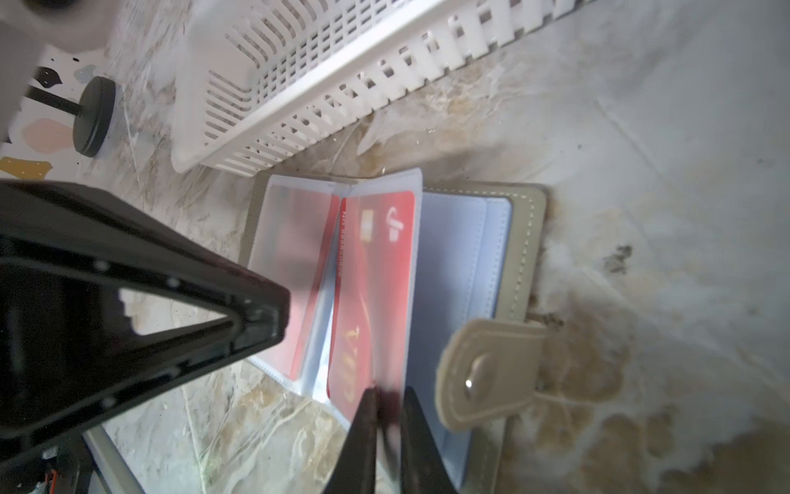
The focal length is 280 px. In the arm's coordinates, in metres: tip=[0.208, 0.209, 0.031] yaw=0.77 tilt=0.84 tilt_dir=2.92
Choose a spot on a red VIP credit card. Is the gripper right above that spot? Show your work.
Red VIP credit card: at (371, 321)
Going straight down, the gripper lands at: (391, 403)
Gap right in the picture ≈ -0.005 m
Gap up in the picture ≈ 0.025 m
Picture right, in the arm's axes = (cos(yaw), sin(yaw)) = (cos(0.77), sin(0.77)) = (0.718, 0.696)
Picture up, in the arm's axes = (-sin(yaw), cos(yaw)) = (-0.696, 0.718)
Move = gap right × picture right + gap up × picture up = -0.005 × (0.718, 0.696) + 0.025 × (-0.696, 0.718) = (-0.021, 0.014) m
Target = tip + move = (0.208, 0.209) + (-0.021, 0.014) = (0.187, 0.223) m
Distance to move = √((-0.021)² + 0.014²) = 0.025 m
Lined up (within 0.02 m)? 0.025 ≥ 0.02, so no
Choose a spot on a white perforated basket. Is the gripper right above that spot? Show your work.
White perforated basket: at (289, 67)
Going straight down, the gripper lands at: (391, 403)
Gap right in the picture ≈ -0.083 m
Gap up in the picture ≈ 0.173 m
Picture right, in the arm's axes = (cos(yaw), sin(yaw)) = (cos(0.77), sin(0.77)) = (0.718, 0.696)
Picture up, in the arm's axes = (-sin(yaw), cos(yaw)) = (-0.696, 0.718)
Move = gap right × picture right + gap up × picture up = -0.083 × (0.718, 0.696) + 0.173 × (-0.696, 0.718) = (-0.180, 0.066) m
Target = tip + move = (0.208, 0.209) + (-0.180, 0.066) = (0.028, 0.275) m
Distance to move = √((-0.180)² + 0.066²) = 0.192 m
Lined up (within 0.02 m)? 0.192 ≥ 0.02, so no
